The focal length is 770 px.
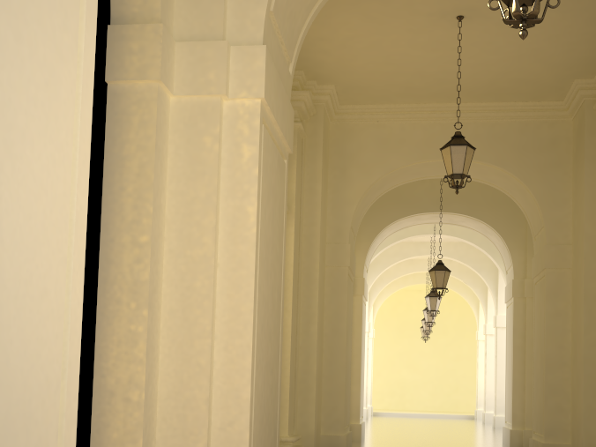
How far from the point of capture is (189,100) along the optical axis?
6.25 meters

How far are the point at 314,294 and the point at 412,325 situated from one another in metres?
27.8

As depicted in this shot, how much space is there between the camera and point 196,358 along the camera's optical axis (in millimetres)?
5820

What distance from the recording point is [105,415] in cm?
552

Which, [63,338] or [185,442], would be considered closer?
[63,338]

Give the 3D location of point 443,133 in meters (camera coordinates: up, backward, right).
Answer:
(1.65, -14.76, 2.73)

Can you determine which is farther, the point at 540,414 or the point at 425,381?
the point at 425,381

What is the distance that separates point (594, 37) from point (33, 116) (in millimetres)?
10940

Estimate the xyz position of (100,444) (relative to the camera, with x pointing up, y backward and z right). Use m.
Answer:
(-1.61, -5.48, -1.44)

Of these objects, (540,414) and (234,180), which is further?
(540,414)

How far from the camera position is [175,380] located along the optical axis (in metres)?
5.81

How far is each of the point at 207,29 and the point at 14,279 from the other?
4.30 metres

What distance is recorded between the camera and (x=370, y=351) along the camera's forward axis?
115 ft

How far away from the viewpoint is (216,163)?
6115 millimetres

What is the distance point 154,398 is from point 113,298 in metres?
0.82

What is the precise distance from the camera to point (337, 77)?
44.8 ft

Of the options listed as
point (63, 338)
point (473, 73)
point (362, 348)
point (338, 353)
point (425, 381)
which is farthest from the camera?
point (425, 381)

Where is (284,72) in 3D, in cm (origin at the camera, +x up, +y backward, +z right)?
(136, -735, -12)

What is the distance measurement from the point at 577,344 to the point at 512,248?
18.5ft

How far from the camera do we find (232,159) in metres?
6.21

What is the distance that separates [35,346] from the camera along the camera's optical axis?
8.22 ft

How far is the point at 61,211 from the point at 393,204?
55.1 feet

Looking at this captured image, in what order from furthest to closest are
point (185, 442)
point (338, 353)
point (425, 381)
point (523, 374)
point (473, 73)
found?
1. point (425, 381)
2. point (523, 374)
3. point (338, 353)
4. point (473, 73)
5. point (185, 442)
